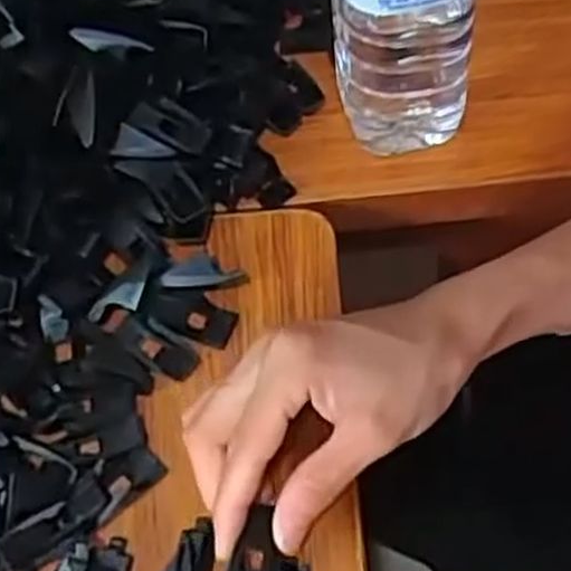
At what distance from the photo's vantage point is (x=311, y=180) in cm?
45.5

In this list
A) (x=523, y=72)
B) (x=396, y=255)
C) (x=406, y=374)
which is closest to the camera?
(x=406, y=374)

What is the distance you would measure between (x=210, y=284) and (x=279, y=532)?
124 mm

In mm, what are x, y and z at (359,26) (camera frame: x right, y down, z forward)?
(31, -111, 373)

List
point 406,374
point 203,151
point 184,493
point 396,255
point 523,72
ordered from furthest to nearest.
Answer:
point 396,255 > point 523,72 > point 203,151 > point 184,493 > point 406,374

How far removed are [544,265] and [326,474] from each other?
0.13 m

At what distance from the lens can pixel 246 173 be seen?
434mm

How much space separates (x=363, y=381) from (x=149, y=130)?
17.3 cm

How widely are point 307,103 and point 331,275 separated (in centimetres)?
10.1

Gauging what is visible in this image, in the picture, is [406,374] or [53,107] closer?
[406,374]

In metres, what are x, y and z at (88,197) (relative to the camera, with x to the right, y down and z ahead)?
(-0.090, -0.041, 0.424)

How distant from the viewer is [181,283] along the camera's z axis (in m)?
0.42

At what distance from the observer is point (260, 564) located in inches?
13.26

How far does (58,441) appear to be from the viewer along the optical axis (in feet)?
1.29

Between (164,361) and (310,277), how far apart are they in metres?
0.08

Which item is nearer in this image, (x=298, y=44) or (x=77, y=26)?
(x=77, y=26)

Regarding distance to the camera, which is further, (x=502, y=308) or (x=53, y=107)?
(x=53, y=107)

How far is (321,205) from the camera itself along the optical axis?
0.45m

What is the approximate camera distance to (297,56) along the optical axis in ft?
1.60

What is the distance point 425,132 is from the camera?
0.45m

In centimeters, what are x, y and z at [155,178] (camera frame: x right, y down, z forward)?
(-6.1, -5.2, 43.5)

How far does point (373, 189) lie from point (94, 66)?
14.7 cm

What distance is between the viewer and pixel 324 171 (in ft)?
1.50
